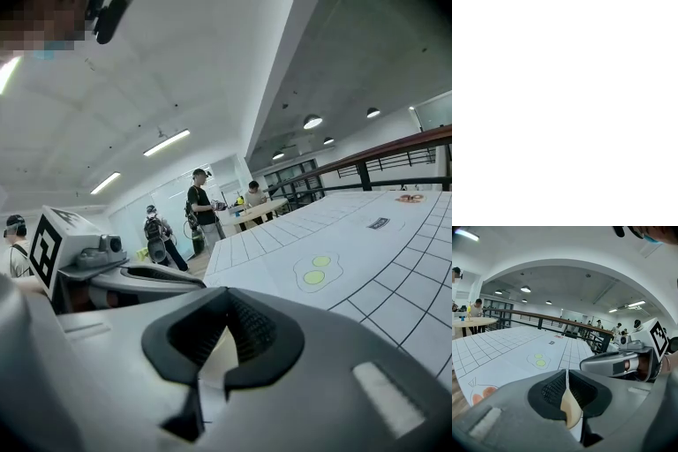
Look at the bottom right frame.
[request] Which one is closer up, the spot at pixel [601, 347] or the spot at pixel [573, 343]?
A: the spot at pixel [601, 347] B: the spot at pixel [573, 343]
[reply] B
[request] camera to the spot at pixel [522, 339] distance pls
A: 50.1 cm B: 29.7 cm
[reply] A
[request] Would you say the spot at pixel [602, 290] or the spot at pixel [614, 284] is farther from the camera?
A: the spot at pixel [614, 284] B: the spot at pixel [602, 290]
[reply] B
[request] distance camera the spot at pixel [605, 312]
A: 936.9 cm B: 1790.1 cm C: 490.3 cm
[reply] C
[request] Camera distance of the spot at pixel [520, 351]?
A: 147.5 cm B: 305.3 cm C: 34.4 cm D: 71.3 cm
[reply] C
[request] If you measured straight from the spot at pixel [614, 284] to the spot at pixel [602, 290] with a ruler, what would you get?
A: 191.9 cm B: 108.4 cm
[reply] B
